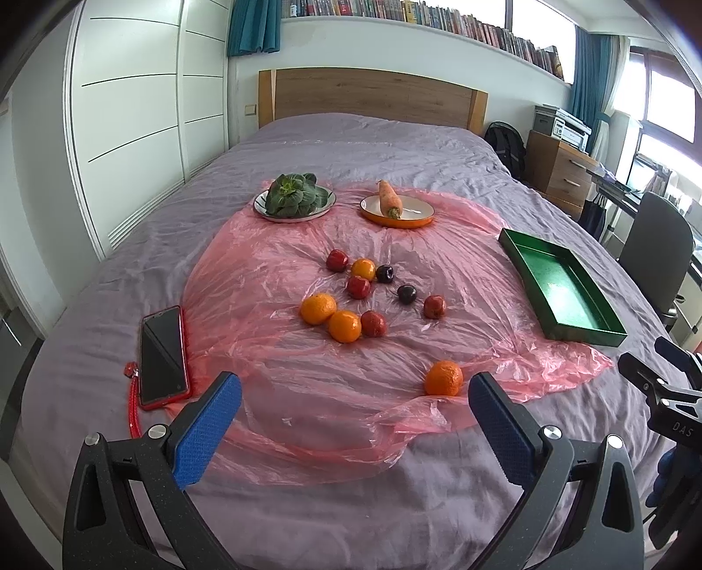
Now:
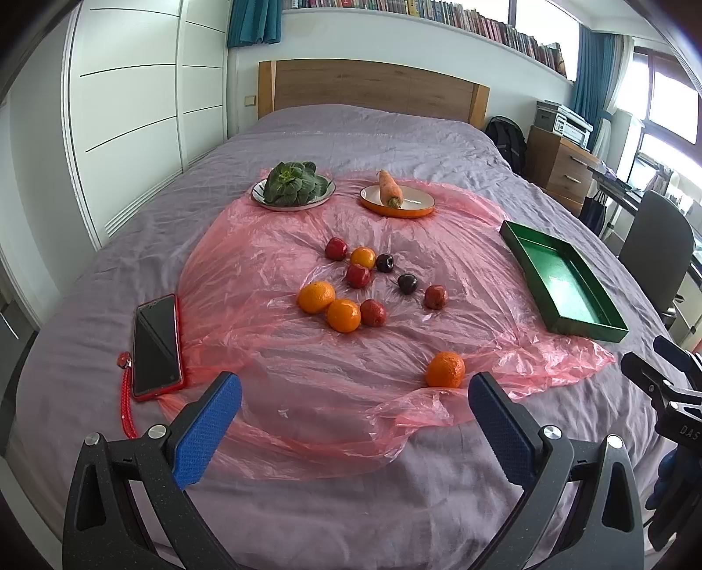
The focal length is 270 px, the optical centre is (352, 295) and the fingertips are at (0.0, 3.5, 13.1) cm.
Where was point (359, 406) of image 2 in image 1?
[359, 414]
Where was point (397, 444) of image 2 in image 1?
[396, 450]
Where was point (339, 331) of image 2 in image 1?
[341, 341]
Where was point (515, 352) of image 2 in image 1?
[512, 359]
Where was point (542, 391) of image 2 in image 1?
[539, 398]
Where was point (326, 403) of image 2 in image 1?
[328, 411]
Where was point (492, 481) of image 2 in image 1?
[489, 485]
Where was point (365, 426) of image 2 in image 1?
[365, 433]
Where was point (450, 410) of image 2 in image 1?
[448, 417]
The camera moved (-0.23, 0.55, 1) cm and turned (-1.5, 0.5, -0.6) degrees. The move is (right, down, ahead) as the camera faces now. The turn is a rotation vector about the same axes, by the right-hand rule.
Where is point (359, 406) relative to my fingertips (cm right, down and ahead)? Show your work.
In image 1: (359, 414)
Lens distortion: small
Corrected for the turn = (359, 414) rotated by (1.5, -0.5, 0.6) degrees = (355, 406)
Shift in x = 355 - 359 = -4 px, too small to triangulate
Estimated depth: about 22.7 cm
Right of the camera: about 0.6 cm
Down from the camera: about 9.9 cm
Offset = (right, down, depth) - fingertips = (0.6, 9.9, 22.7) - (0.0, 3.5, 13.1) = (0.6, 6.4, 9.6) cm
If I closed now, would that point be between the fingertips? no
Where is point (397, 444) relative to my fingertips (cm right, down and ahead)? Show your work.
In image 1: (396, 450)
Lens distortion: too large to triangulate
Estimated depth: about 20.0 cm
Right of the camera: about 3.8 cm
Down from the camera: about 12.5 cm
Offset = (right, down, depth) - fingertips = (3.8, 12.5, 20.0) - (0.0, 3.5, 13.1) = (3.8, 9.0, 6.9) cm
If I closed now, would that point be between the fingertips? no
